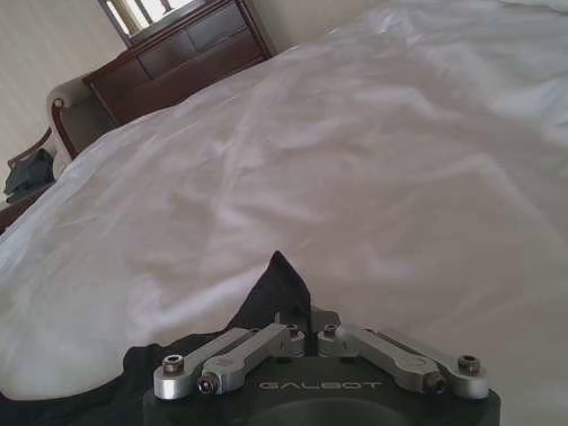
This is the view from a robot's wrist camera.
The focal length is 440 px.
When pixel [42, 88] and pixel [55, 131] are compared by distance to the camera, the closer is pixel [55, 131].
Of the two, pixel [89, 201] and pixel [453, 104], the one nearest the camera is pixel [453, 104].
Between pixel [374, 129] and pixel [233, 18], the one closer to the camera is pixel [374, 129].
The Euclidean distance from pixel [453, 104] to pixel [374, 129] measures 0.08 m.
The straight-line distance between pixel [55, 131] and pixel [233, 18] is 1.29 m.
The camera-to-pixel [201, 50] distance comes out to 2.75 m.
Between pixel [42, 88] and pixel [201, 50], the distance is 1.42 m.
